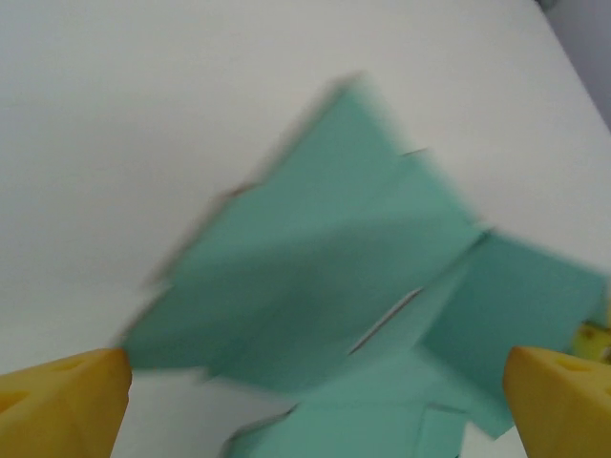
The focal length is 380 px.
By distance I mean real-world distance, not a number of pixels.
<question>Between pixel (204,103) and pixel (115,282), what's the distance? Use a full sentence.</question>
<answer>The actual distance between pixel (204,103) and pixel (115,282) is close to 15.5 centimeters.</answer>
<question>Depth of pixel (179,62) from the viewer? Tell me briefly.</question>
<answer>Measured from the camera, pixel (179,62) is 30.1 centimeters away.</answer>
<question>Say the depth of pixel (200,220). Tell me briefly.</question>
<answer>The camera sees pixel (200,220) at a depth of 26.3 centimeters.</answer>
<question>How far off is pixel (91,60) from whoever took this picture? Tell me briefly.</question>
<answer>Measured from the camera, pixel (91,60) is 27.1 centimeters away.</answer>
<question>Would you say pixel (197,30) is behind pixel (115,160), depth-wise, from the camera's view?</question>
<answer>Yep</answer>
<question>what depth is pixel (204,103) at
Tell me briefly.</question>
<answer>The camera's distance to pixel (204,103) comes out to 29.8 centimeters.</answer>
